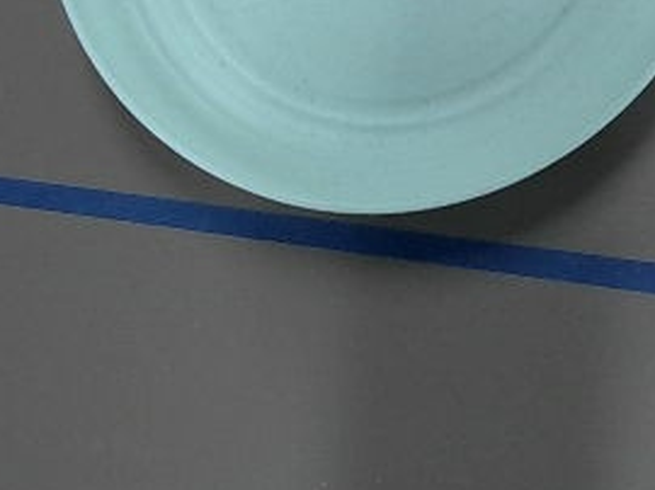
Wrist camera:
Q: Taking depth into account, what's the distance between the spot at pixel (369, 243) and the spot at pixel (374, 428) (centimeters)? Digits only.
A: 6.3
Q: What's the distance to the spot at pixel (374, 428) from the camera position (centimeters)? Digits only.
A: 38.5
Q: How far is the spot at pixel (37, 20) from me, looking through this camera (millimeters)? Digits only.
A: 421
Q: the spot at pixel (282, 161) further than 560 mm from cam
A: no
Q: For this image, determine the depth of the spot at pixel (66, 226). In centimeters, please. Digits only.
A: 41.7
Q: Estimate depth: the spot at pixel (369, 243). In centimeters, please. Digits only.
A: 38.6
